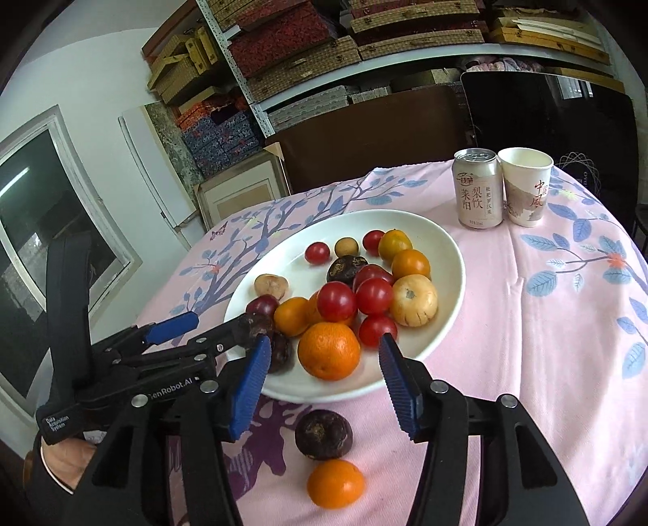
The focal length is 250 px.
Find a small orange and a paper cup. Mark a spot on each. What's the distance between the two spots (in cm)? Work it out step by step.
Small orange: at (329, 347), depth ≈ 16.9 cm
Paper cup: at (525, 167), depth ≈ 17.9 cm
Difference in the image plane ≈ 26.3 cm
Depth difference = 17.9 − 16.9 = 1.0 cm
Distance = √(difference in the image plane² + depth difference²) = √(26.3² + 1.0²) = 26.3 cm
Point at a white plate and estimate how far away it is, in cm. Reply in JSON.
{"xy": [291, 386], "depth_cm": 19.4}
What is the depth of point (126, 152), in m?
0.937
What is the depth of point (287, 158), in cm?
109.7
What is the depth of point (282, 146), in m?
1.073
